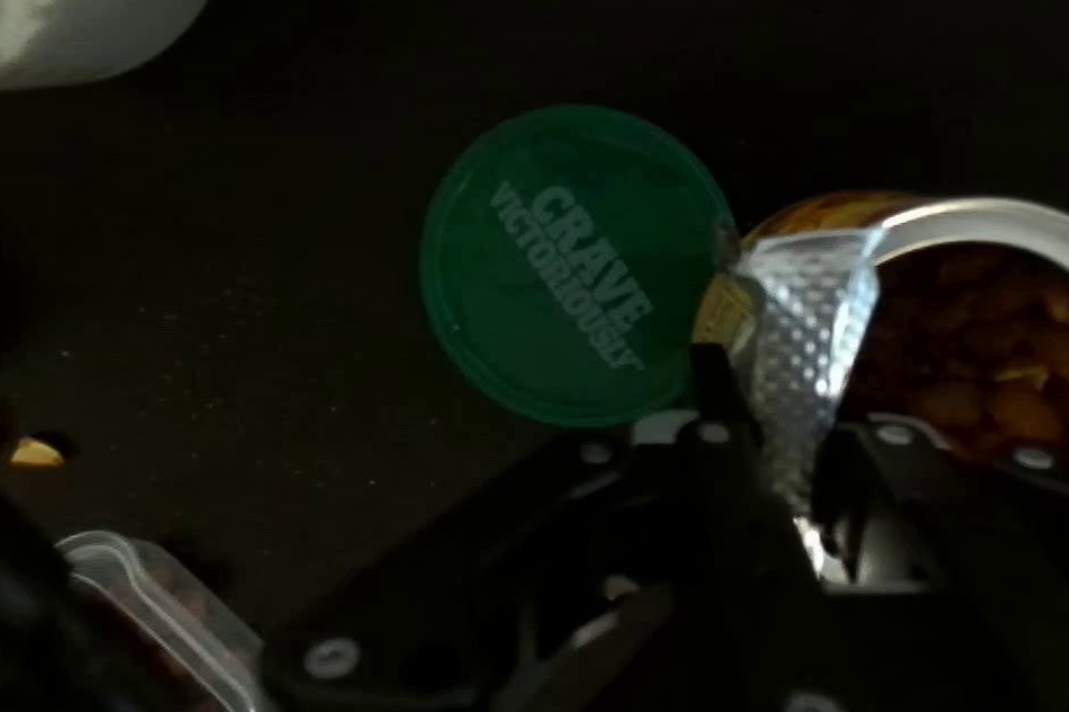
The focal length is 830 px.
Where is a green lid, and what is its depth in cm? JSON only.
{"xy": [579, 212], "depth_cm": 22.1}
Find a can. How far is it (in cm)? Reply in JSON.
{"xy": [925, 223], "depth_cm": 15.3}
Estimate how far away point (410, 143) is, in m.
0.231
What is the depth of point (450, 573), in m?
0.094
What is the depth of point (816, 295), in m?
0.143
